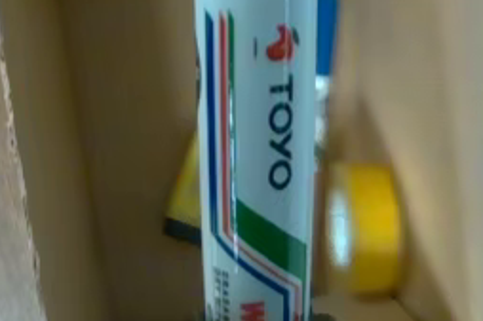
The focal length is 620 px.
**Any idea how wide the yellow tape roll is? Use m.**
0.030m.

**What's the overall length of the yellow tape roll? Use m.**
0.053m.

